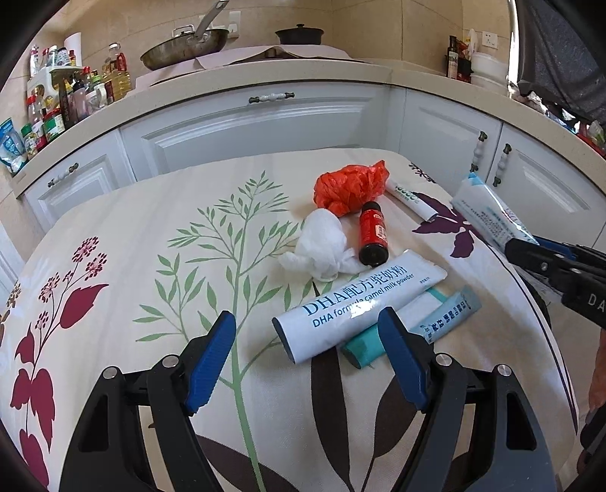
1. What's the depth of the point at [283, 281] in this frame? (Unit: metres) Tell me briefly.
Its depth is about 0.174 m.
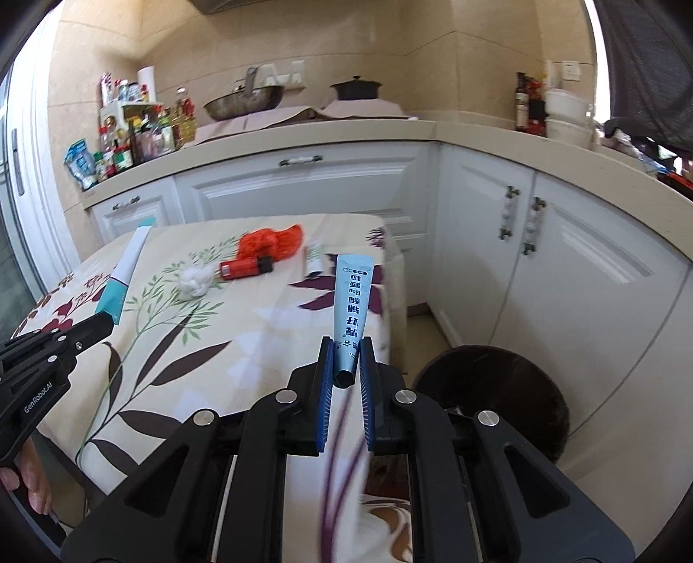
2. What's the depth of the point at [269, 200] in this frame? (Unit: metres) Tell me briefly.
Its depth is about 0.738 m.
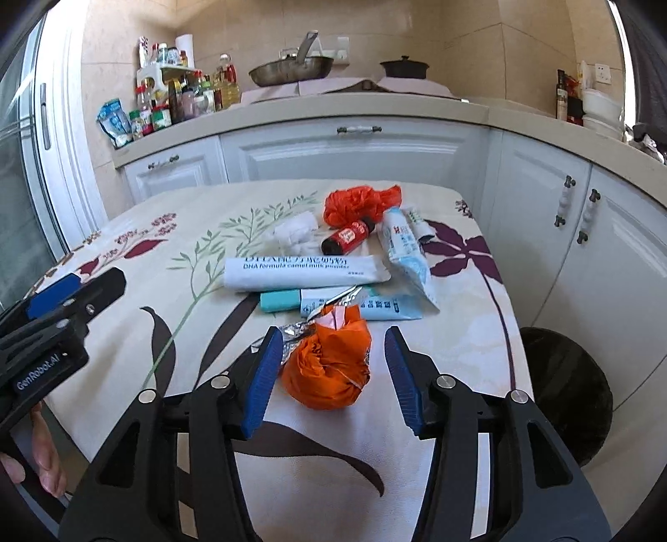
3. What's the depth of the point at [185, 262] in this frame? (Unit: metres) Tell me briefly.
Its depth is about 0.263 m.
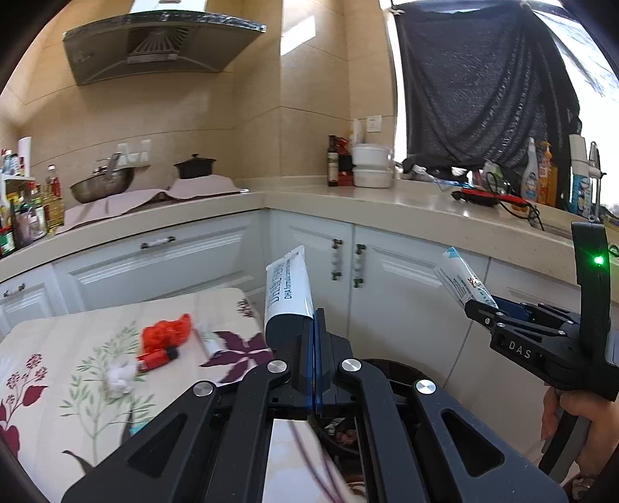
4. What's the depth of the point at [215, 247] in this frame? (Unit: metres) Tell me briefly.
Its depth is about 0.772 m.
